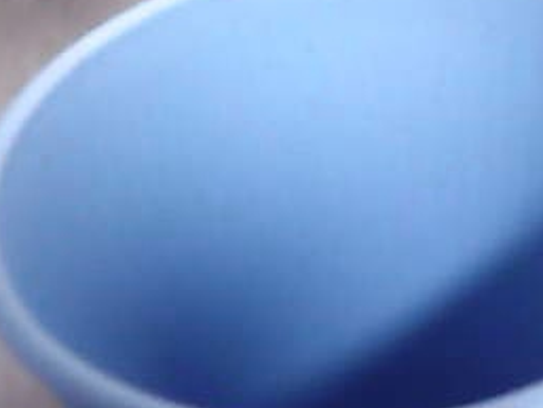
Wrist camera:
How far does the blue ribbed cup near column 379, row 282 sit from the surface at column 26, row 132? Use millimetres. Tell me briefly. 62 mm or so.
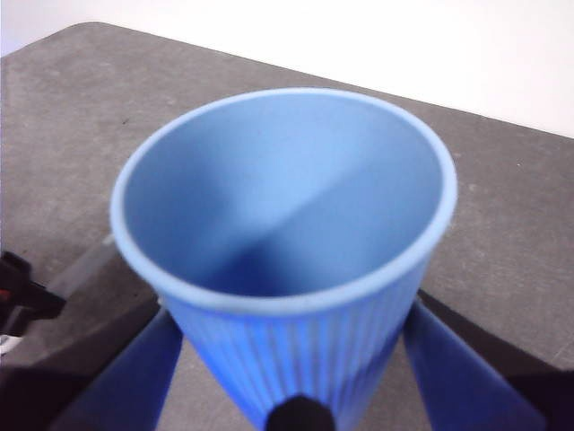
How far does the cup near column 287, row 259 sit from the surface at column 537, row 183? Use millimetres. Tell me briefly. 536 mm or so.
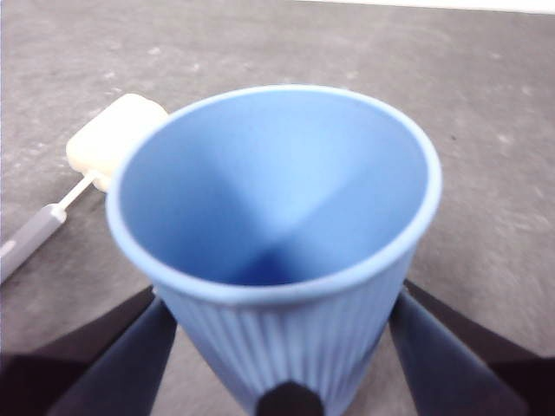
How far does the cup near column 277, row 217 sit from the surface at column 40, row 122? Use millimetres. Tell me briefly. 366 mm or so.
